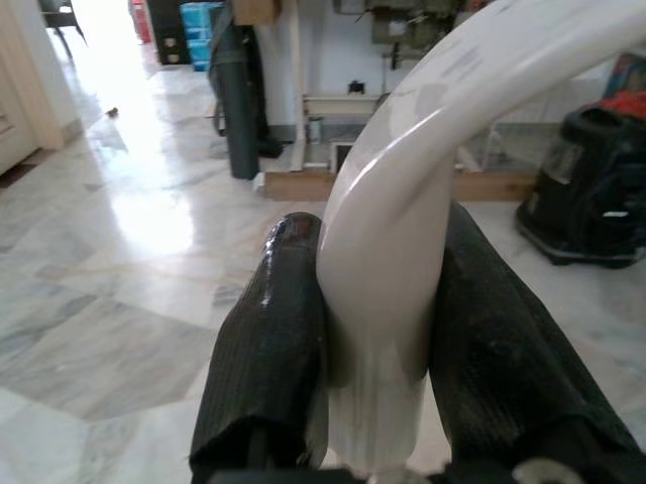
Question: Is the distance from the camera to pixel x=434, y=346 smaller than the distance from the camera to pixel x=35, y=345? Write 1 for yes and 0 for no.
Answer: 1

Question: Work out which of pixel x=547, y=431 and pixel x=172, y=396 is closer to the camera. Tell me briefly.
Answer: Closer: pixel x=547, y=431

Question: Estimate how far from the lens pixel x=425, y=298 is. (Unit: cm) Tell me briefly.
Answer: About 6.4cm from the camera.

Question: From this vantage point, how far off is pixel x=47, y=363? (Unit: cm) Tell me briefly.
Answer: 94.3cm.

